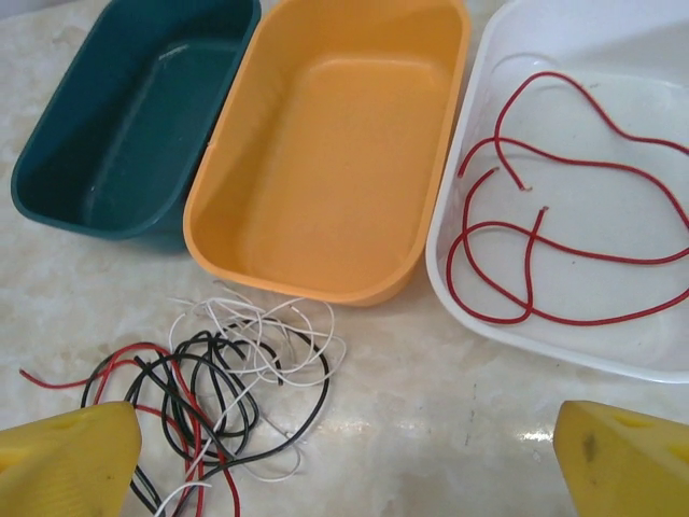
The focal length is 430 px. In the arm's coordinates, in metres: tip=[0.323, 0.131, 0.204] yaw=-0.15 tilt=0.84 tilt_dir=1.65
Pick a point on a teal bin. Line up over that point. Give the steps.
Teal bin: at (111, 156)
Spot straight below the gripper: (419, 423)
Offset right in the image ≈ -0.276 m
Offset up in the image ≈ 0.238 m
Image right, in the arm's axes = (cos(yaw), sin(yaw)) = (cos(-0.15), sin(-0.15)) = (0.989, -0.149)
Image up, in the arm's axes = (-sin(yaw), cos(yaw)) = (0.149, 0.989)
Move = offset right × image right + offset up × image up = -0.276 × (0.989, -0.149) + 0.238 × (0.149, 0.989) = (-0.238, 0.277) m
New position = tip + move = (0.323, 0.131) + (-0.238, 0.277) = (0.085, 0.408) m
Distance to move = √((-0.238)² + 0.277²) = 0.365 m
Lined up before the move (within 0.02 m)? 0.365 ≥ 0.02, so no
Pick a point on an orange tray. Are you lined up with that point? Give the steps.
Orange tray: at (312, 198)
Spot straight below the gripper: (419, 423)
Offset right in the image ≈ -0.073 m
Offset up in the image ≈ 0.168 m
Image right, in the arm's axes = (cos(yaw), sin(yaw)) = (cos(-0.15), sin(-0.15)) = (0.989, -0.149)
Image up, in the arm's axes = (-sin(yaw), cos(yaw)) = (0.149, 0.989)
Move = offset right × image right + offset up × image up = -0.073 × (0.989, -0.149) + 0.168 × (0.149, 0.989) = (-0.047, 0.177) m
New position = tip + move = (0.323, 0.131) + (-0.047, 0.177) = (0.276, 0.308) m
Distance to move = √((-0.047)² + 0.177²) = 0.183 m
Lined up (within 0.02 m)? 0.183 ≥ 0.02, so no
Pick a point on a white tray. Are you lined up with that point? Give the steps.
White tray: at (622, 47)
Spot straight below the gripper: (419, 423)
Offset right in the image ≈ 0.161 m
Offset up in the image ≈ 0.248 m
Image right, in the arm's axes = (cos(yaw), sin(yaw)) = (cos(-0.15), sin(-0.15)) = (0.989, -0.149)
Image up, in the arm's axes = (-sin(yaw), cos(yaw)) = (0.149, 0.989)
Move = offset right × image right + offset up × image up = 0.161 × (0.989, -0.149) + 0.248 × (0.149, 0.989) = (0.196, 0.221) m
New position = tip + move = (0.323, 0.131) + (0.196, 0.221) = (0.519, 0.352) m
Distance to move = √(0.196² + 0.221²) = 0.295 m
Lined up (within 0.02 m)? 0.295 ≥ 0.02, so no
